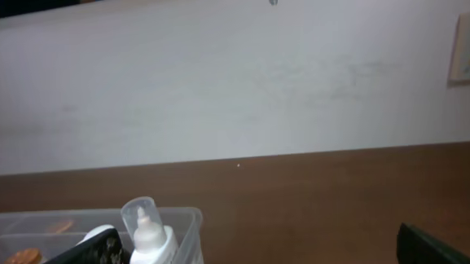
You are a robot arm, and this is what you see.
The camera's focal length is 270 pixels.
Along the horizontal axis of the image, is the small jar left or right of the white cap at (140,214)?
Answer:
left
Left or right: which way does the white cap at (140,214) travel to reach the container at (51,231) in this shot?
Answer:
left
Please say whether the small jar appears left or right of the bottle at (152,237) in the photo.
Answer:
left
